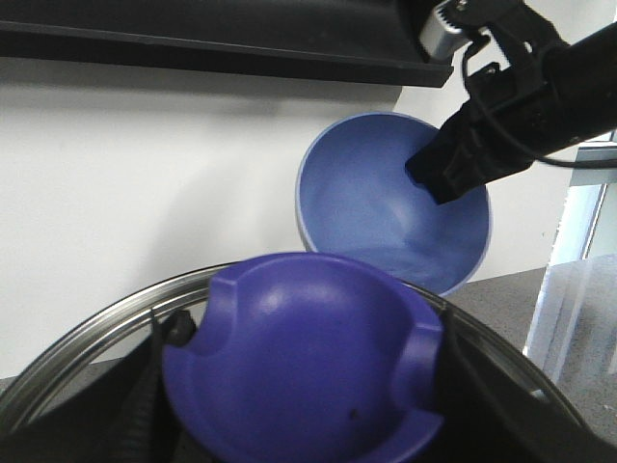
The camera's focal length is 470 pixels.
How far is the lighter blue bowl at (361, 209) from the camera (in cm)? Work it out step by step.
True size ≈ 14.1 cm
Opposite edges: (301, 163), (489, 227)
Apparent size = √((489 - 301)² + (227 - 163)²) = 199 px
Depth = focal length · true size / apparent size = 470 · 14.1 / 199 = 33.3 cm
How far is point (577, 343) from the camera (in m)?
0.607
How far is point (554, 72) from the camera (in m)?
0.278
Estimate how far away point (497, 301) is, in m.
0.691
